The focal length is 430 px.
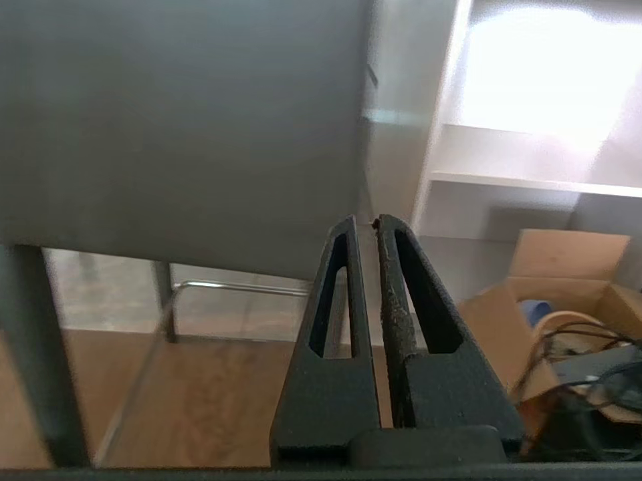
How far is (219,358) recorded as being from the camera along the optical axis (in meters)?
0.98

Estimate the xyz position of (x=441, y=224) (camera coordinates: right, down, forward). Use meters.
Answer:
(0.355, -0.046, 1.257)

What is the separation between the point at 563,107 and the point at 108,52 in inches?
42.49

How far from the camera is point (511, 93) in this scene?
103.5cm

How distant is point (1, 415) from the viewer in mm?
823

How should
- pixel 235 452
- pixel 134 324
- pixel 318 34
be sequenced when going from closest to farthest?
pixel 318 34 → pixel 235 452 → pixel 134 324

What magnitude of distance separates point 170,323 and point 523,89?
99.6 centimetres

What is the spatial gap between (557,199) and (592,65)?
1.184 ft

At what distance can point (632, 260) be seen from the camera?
970mm

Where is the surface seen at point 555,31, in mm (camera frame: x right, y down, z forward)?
(537, -478, 956)

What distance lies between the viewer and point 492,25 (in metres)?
0.96

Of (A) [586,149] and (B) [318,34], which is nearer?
(B) [318,34]

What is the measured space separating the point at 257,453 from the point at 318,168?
2.134 ft

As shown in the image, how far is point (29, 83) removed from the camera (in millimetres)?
318

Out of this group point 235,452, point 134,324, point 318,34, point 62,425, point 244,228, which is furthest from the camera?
point 134,324

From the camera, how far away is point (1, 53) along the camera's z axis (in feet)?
1.01

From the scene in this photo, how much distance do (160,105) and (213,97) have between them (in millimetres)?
41

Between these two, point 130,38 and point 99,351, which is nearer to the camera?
point 130,38

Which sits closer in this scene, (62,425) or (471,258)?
(62,425)

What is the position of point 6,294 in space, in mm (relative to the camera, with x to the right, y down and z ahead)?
(-314, 55, 439)

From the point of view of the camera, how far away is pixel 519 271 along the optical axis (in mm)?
915

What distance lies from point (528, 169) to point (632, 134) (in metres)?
0.37

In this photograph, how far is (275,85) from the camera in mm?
303
